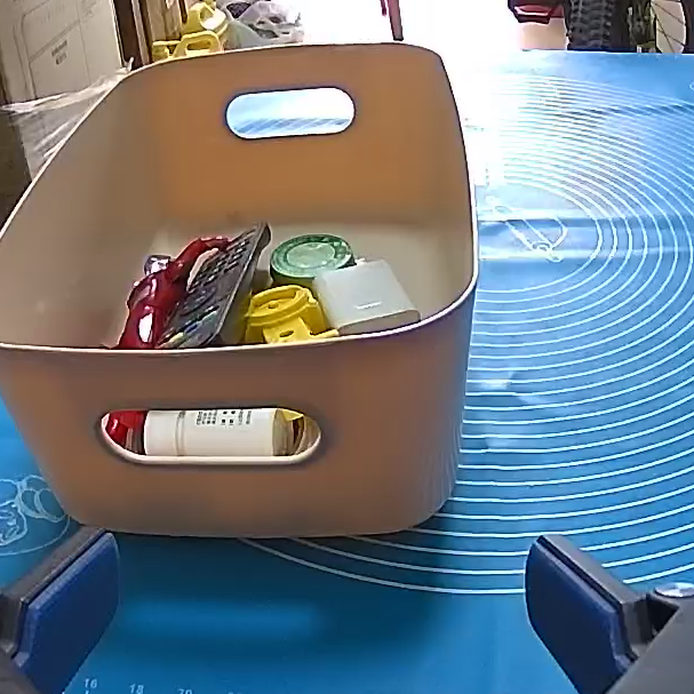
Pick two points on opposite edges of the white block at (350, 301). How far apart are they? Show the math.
Physical size: about 4.4 cm
Edge pixels: (321, 309), (403, 287)
Size in the image = sqrt((403 - 321)^2 + (309 - 287)^2) = 85 px
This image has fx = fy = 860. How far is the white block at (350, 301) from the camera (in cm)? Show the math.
Distance = focal length * physical size / size in the image = 860 * 4.4 / 85 = 44.5 cm
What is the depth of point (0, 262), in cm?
34.8
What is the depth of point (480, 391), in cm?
42.0
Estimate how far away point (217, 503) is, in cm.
33.4
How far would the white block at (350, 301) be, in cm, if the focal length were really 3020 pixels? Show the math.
Distance = focal length * physical size / size in the image = 3020 * 4.4 / 85 = 156.3 cm
